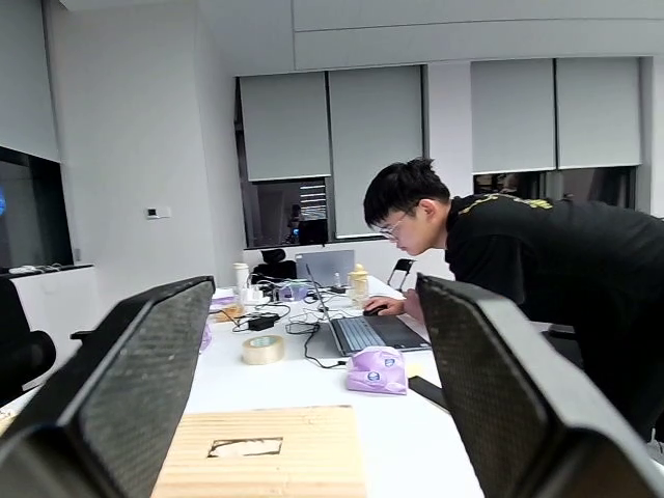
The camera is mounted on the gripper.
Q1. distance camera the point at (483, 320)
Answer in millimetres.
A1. 66 millimetres

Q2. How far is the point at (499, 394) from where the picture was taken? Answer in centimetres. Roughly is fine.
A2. 6 centimetres

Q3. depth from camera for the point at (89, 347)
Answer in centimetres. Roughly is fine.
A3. 6 centimetres

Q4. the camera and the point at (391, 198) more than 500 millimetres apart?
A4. yes

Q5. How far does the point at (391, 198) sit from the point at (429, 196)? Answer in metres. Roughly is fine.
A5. 0.10 metres

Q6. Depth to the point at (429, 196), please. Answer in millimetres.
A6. 840 millimetres

